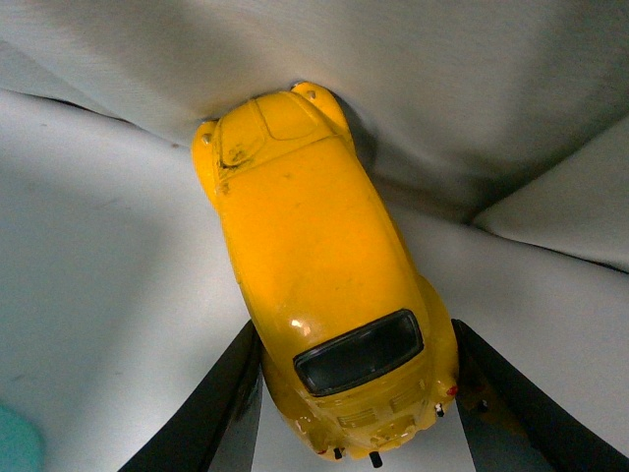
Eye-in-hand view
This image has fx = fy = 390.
- pixel (315, 197) z-depth: 7.9 cm
- depth diff pixel (546, 341) - pixel (445, 64): 5.8 cm
- distance from camera to pixel (127, 198): 14.7 cm
- the yellow beetle toy at (314, 276) z-depth: 7.5 cm
